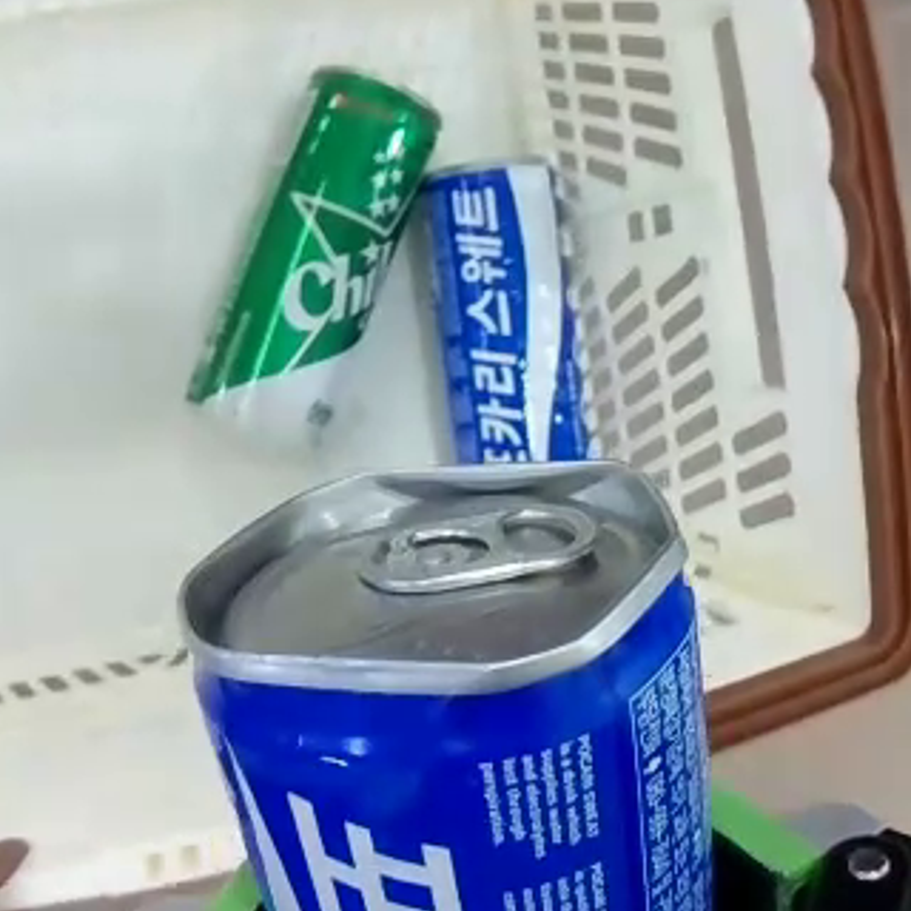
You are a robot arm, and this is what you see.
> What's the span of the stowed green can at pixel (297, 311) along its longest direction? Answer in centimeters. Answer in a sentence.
Along its longest axis, the stowed green can at pixel (297, 311) measures 13.2 centimeters.
